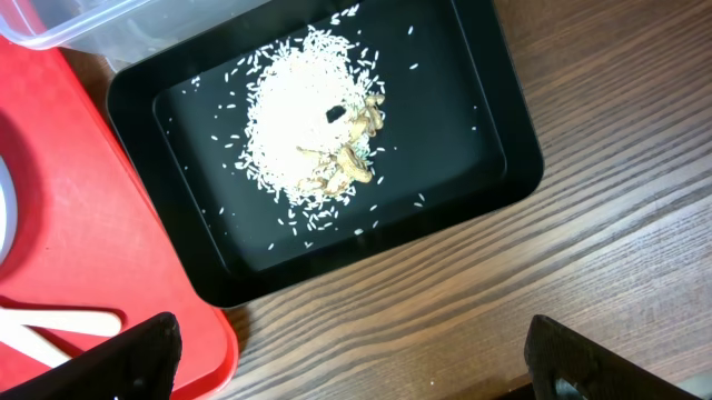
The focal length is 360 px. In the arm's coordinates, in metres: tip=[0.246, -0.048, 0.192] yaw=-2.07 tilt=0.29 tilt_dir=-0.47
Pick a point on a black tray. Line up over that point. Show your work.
Black tray: pixel (473, 168)
Going straight down, the gripper lands at: (355, 207)
Error right in the picture ≈ 0.093 m
Error up in the picture ≈ 0.032 m
Picture right, in the arm's axes = (cos(yaw), sin(yaw)) = (cos(-2.07), sin(-2.07)) = (-0.479, -0.878)
Picture up, in the arm's axes = (-sin(yaw), cos(yaw)) = (0.878, -0.479)
Move = error right × picture right + error up × picture up = 0.093 × (-0.479, -0.878) + 0.032 × (0.878, -0.479) = (-0.016, -0.097) m
New position = tip + move = (0.246, -0.048) + (-0.016, -0.097) = (0.230, -0.145) m
Distance to move = √((-0.016)² + (-0.097)²) = 0.098 m
Lined up already (within 0.02 m)? 0.098 ≥ 0.02, so no
